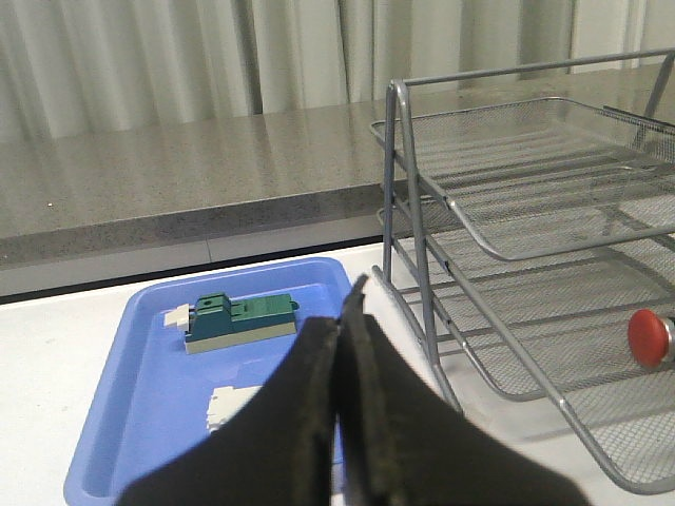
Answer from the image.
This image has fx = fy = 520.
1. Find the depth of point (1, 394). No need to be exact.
21 inches
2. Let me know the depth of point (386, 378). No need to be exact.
3 inches
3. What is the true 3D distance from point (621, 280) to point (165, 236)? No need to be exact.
22 inches
